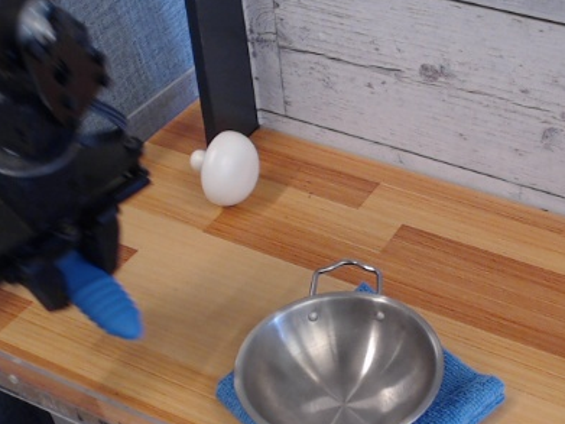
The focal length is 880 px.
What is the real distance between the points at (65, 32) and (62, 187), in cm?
8.2
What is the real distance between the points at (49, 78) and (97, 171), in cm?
9.3
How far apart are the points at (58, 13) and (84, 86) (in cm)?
4.1
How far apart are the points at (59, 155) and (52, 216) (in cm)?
4.3
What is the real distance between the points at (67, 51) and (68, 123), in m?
0.030
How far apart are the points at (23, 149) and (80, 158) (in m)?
0.061
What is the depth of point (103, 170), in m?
0.401
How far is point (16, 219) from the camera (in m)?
0.381
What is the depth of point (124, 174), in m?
0.424
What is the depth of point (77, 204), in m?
0.390
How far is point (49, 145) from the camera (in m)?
0.344
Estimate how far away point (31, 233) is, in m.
0.379
